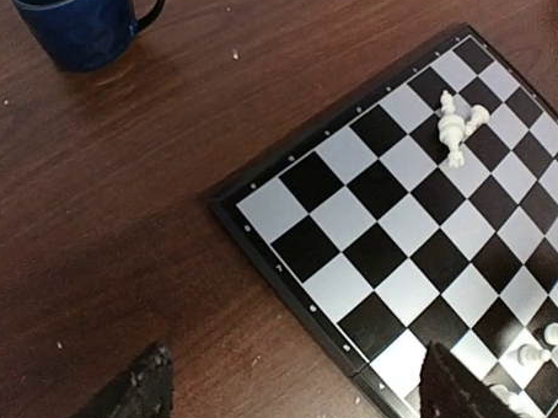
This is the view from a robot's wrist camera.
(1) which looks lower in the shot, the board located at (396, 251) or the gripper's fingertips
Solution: The gripper's fingertips
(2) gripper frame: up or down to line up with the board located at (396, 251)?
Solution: down
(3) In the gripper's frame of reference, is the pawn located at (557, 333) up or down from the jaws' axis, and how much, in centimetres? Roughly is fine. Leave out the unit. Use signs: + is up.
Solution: -12
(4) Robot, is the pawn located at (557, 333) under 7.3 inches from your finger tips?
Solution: No
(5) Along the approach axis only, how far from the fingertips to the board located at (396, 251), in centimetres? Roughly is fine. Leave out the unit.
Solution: 14
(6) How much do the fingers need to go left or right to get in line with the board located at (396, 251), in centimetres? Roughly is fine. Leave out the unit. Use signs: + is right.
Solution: +6
